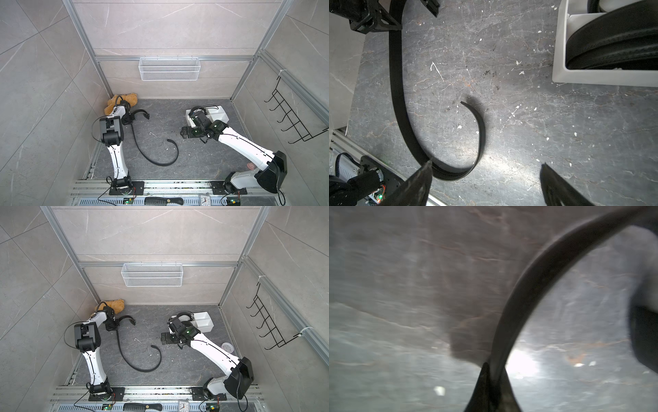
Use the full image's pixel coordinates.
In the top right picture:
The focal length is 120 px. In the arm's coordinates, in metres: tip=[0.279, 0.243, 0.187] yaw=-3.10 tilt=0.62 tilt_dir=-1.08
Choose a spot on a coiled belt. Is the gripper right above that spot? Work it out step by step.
Coiled belt: at (613, 35)
Where the gripper would land: (512, 133)
Error right in the image ≈ 0.123 m
Error up in the image ≈ 0.121 m
Image right, in the arm's axes = (cos(yaw), sin(yaw)) = (cos(-3.10), sin(-3.10)) = (-0.999, -0.042)
Image up, in the arm's axes = (-sin(yaw), cos(yaw)) = (0.042, -0.999)
Move = error right × image right + error up × image up = 0.123 × (-0.999, -0.042) + 0.121 × (0.042, -0.999) = (-0.118, -0.126) m
Goal = tip + move = (0.279, 0.243) + (-0.118, -0.126) = (0.161, 0.117) m
Distance to move = √((-0.118)² + (-0.126)²) = 0.173 m
Lined up (within 0.02 m)? 0.173 ≥ 0.02, so no
